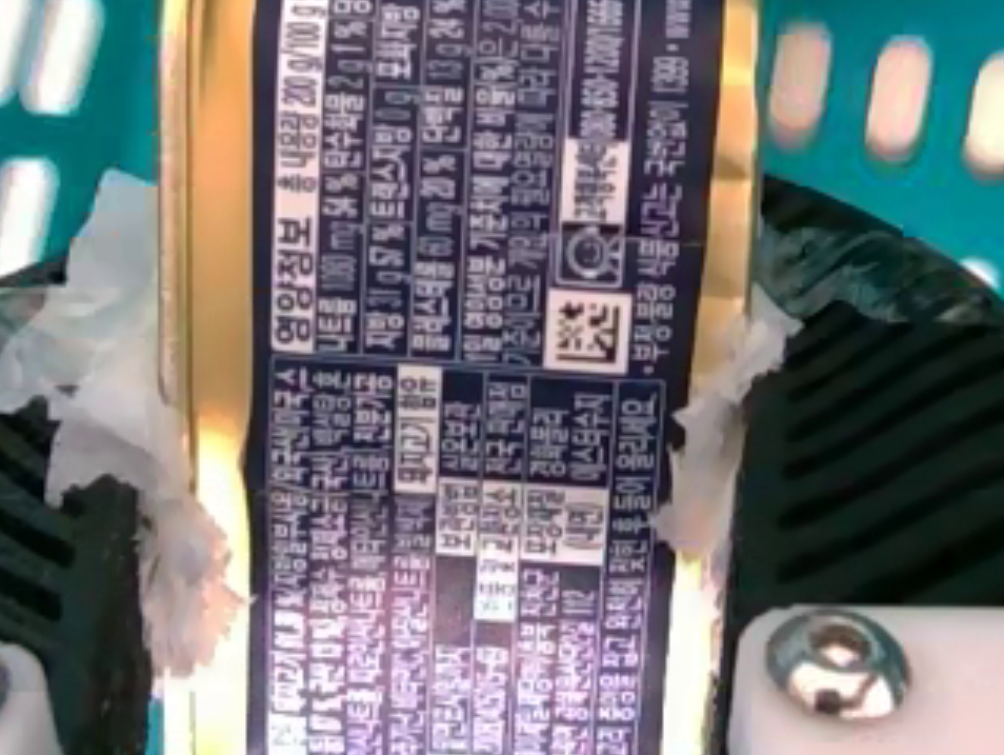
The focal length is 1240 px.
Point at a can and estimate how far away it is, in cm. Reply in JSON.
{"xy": [462, 134], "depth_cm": 9.9}
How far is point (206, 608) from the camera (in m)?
0.100
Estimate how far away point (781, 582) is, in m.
0.081
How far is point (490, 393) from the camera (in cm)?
10.1
